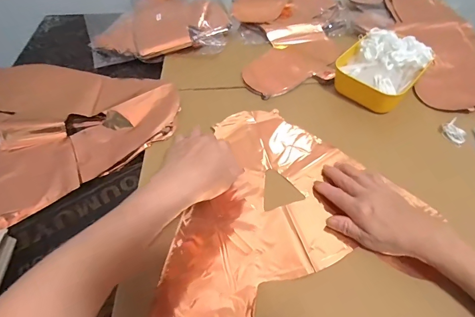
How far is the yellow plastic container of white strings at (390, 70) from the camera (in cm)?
58.2
